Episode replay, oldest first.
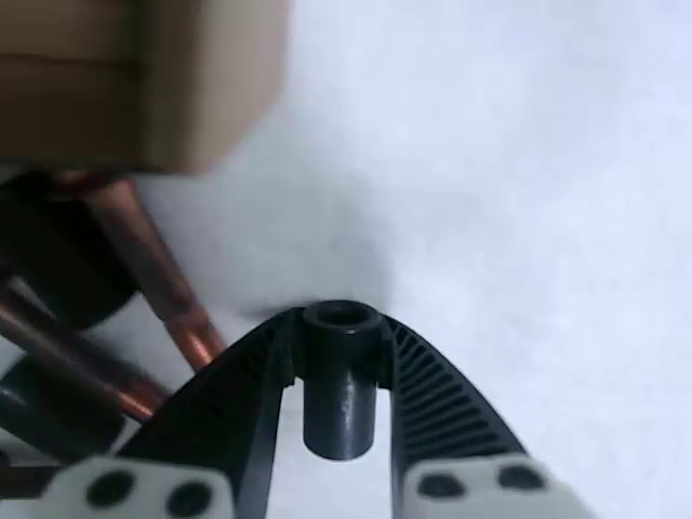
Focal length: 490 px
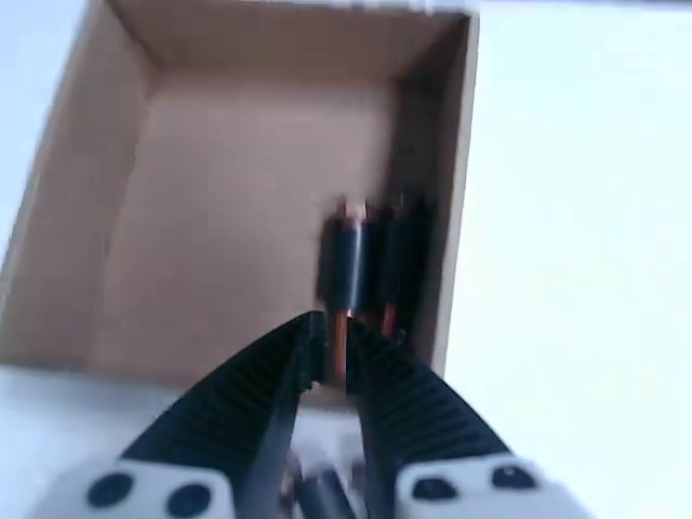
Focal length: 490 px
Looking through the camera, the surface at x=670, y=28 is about 8.8 inches away.
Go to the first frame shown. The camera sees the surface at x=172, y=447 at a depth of 3.3 inches.
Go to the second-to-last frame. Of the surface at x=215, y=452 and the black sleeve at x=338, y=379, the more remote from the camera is the black sleeve at x=338, y=379.
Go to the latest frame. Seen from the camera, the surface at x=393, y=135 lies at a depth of 8.7 inches.
